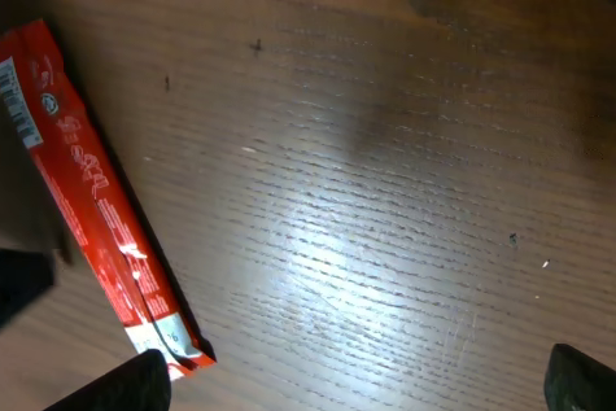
> Which way is the white barcode label at x=0, y=71 from the fingertips, left or right, and how far?
Left 13.2 cm.
> What distance separates the white barcode label at x=0, y=71 from the camera?
About 15.6 cm.
> Which vertical adjustment, up or down in the camera picture, aims the jaws straight at the white barcode label at x=0, y=71?
Up.
